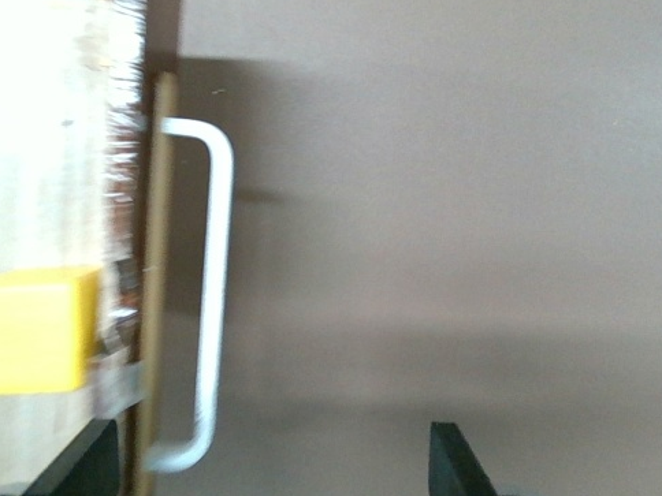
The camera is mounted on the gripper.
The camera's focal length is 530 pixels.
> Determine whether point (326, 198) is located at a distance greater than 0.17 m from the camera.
Yes
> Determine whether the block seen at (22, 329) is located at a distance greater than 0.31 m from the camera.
No
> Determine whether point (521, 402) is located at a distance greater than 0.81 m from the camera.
No
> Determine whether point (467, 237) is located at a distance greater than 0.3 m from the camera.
Yes
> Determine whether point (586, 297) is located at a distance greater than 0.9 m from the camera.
No
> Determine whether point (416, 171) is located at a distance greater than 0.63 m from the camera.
No
